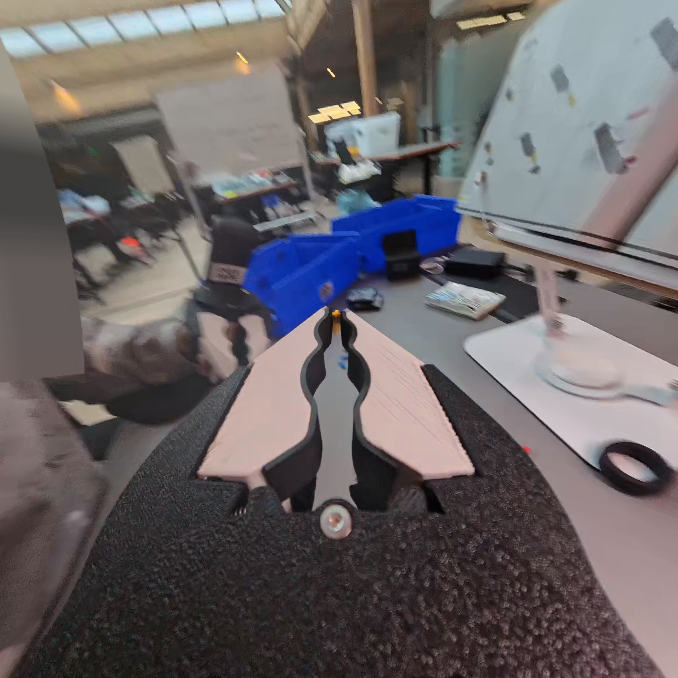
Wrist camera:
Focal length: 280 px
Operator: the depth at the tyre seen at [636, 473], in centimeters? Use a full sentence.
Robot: The tyre seen at [636, 473] has a depth from the camera of 23.2cm.
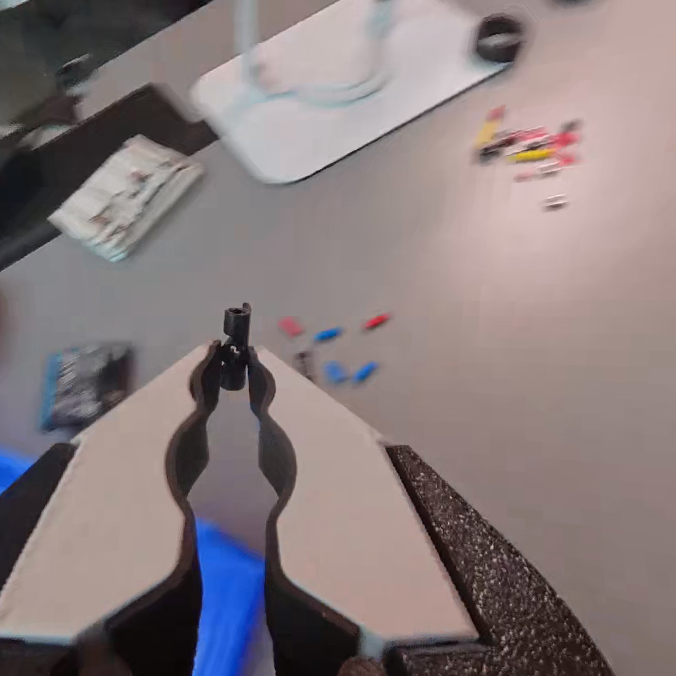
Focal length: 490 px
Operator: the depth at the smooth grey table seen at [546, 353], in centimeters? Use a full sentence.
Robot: The smooth grey table seen at [546, 353] has a depth from the camera of 32.6cm.
